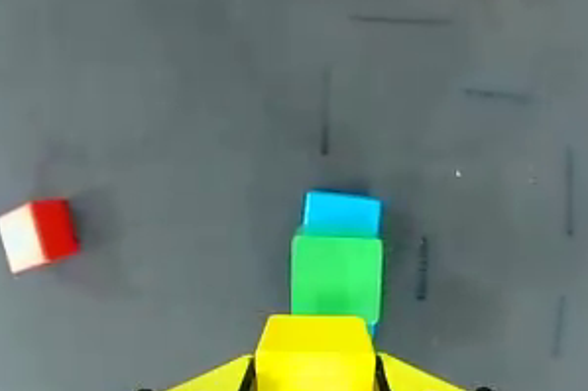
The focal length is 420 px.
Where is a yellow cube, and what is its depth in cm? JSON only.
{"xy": [313, 368], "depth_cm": 9.4}
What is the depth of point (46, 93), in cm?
18.6
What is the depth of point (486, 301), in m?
0.197
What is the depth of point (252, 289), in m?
0.195
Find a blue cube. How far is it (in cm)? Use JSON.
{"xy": [343, 215], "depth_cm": 16.3}
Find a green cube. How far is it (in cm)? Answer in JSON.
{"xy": [339, 278], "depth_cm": 13.6}
